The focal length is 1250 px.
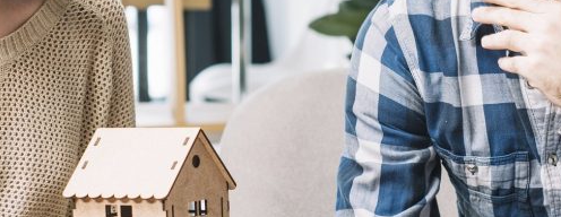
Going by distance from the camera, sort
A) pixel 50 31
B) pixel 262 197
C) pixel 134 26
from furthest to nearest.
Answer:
pixel 134 26
pixel 262 197
pixel 50 31

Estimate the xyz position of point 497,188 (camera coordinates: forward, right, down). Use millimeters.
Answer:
(1460, 253, 93)

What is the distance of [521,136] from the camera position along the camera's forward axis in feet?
4.78

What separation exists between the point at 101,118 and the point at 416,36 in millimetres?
388

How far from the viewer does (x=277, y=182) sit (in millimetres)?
1814

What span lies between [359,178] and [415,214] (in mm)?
80

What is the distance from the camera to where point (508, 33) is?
4.38ft

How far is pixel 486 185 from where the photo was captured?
1.47 m

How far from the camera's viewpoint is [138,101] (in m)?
4.38

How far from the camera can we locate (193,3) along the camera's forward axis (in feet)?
12.7

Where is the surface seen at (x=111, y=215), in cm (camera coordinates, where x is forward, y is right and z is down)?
(121, -16, 10)

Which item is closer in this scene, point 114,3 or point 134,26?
point 114,3

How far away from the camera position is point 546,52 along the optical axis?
1306 millimetres

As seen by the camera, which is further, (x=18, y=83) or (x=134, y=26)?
(x=134, y=26)

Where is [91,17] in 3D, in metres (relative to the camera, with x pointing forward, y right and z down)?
(1.50, -0.23, -0.11)

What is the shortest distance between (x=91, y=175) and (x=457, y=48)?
19.2 inches

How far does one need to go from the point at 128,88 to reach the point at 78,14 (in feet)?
0.36

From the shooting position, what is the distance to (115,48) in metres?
1.52

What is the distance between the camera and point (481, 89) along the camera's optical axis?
1469mm

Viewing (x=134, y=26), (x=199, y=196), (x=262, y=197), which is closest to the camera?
(x=199, y=196)

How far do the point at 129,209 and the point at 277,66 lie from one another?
3.71 metres

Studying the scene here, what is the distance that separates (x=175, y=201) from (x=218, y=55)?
3947 mm
